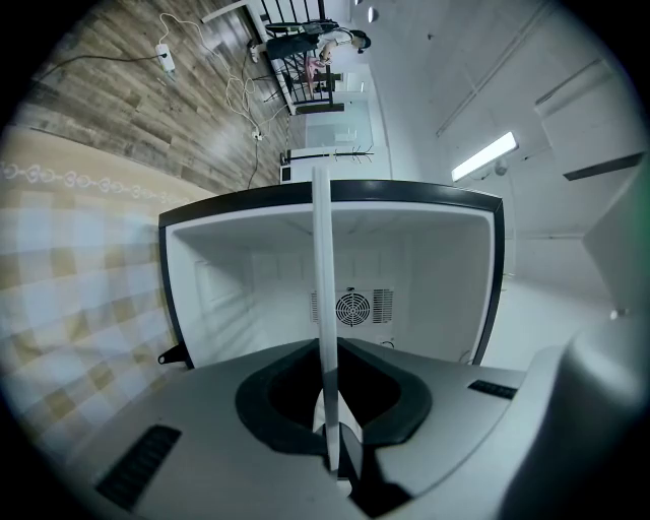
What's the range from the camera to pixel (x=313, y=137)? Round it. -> The z-distance from the camera to pixel (x=313, y=137) is 291 centimeters.
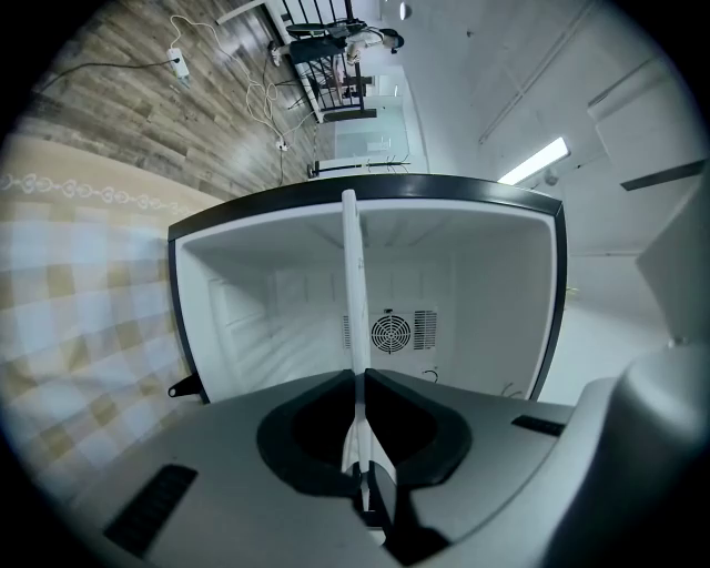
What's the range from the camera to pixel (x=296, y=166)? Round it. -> The z-distance from the camera to pixel (x=296, y=166) is 217 centimeters.
